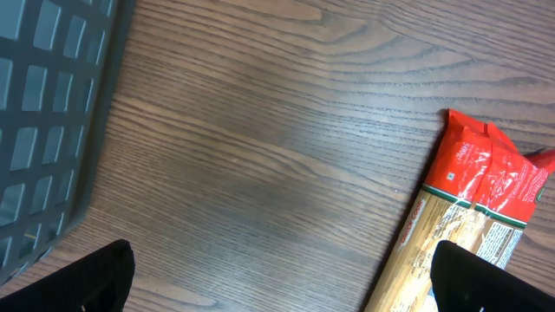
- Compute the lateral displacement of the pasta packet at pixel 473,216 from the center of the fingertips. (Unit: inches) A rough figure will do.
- Right 6 in
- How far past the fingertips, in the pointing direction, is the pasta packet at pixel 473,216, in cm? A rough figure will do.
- ~11 cm
